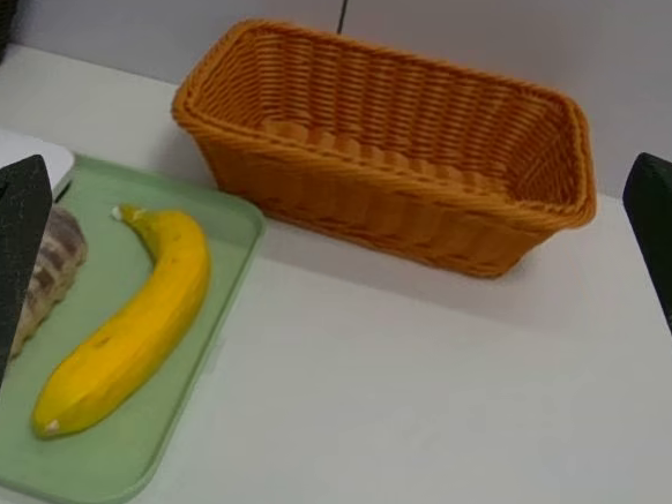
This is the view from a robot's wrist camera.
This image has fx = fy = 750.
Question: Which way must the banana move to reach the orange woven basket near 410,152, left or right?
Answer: Right

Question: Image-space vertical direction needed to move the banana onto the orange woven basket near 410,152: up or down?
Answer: Up

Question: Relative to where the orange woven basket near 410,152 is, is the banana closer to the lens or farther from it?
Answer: Closer

